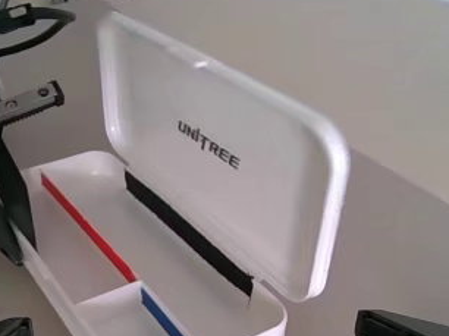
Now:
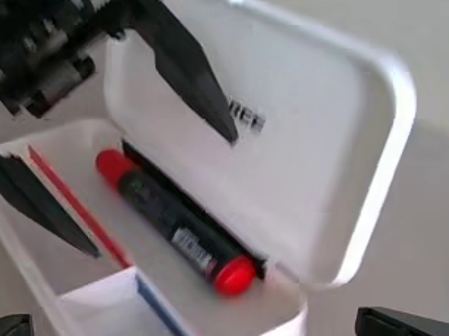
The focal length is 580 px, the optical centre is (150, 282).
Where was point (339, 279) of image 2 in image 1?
[310, 295]
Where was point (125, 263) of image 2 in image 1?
[131, 277]
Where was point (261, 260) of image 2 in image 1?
[250, 277]
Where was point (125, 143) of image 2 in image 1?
[127, 173]
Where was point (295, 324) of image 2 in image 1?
[277, 331]
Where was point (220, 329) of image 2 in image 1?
[214, 333]
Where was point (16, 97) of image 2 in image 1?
moved
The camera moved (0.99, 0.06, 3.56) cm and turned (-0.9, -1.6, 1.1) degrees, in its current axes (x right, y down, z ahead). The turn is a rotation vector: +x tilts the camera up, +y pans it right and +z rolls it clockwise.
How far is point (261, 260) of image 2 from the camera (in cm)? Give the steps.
Match in image 1: (250, 277)
Lens distortion: small
Corrected for the turn = (250, 277) rotated by (0.9, 1.6, -1.1) degrees = (267, 266)
Disparity in x = 267 - 261 = 6 px, too small to triangulate
Estimated depth: about 24.0 cm
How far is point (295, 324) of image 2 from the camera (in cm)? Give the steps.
Match in image 1: (277, 331)
Lens distortion: small
Corrected for the turn = (277, 331) rotated by (0.9, 1.6, -1.1) degrees = (295, 320)
Disparity in y = 320 - 324 = -4 px, too small to triangulate
Estimated depth: about 21.1 cm
